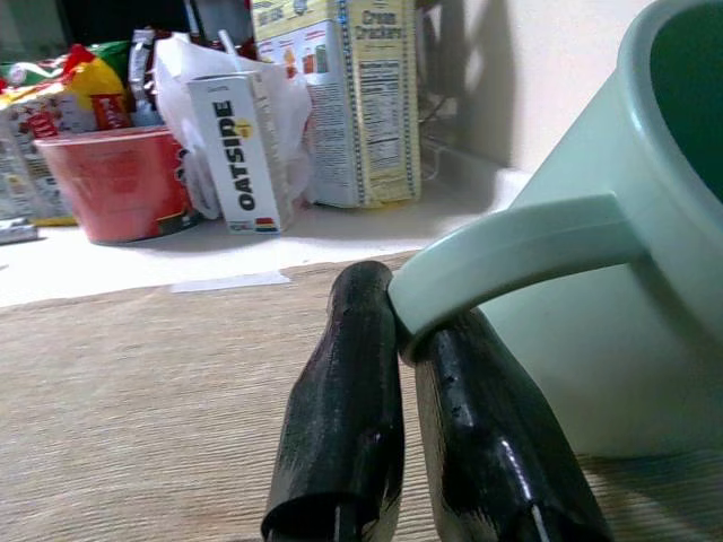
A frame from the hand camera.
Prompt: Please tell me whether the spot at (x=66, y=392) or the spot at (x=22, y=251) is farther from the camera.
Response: the spot at (x=22, y=251)

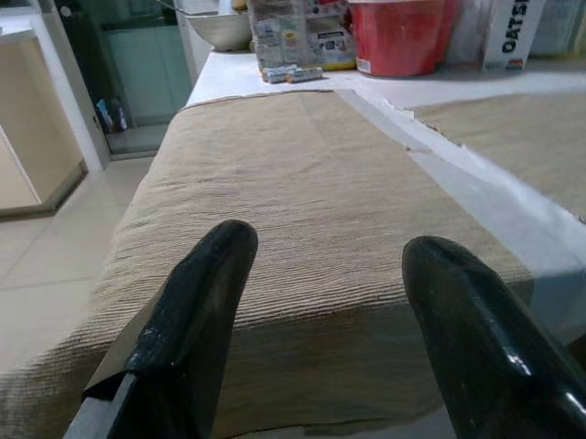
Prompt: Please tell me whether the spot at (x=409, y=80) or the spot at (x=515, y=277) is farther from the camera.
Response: the spot at (x=409, y=80)

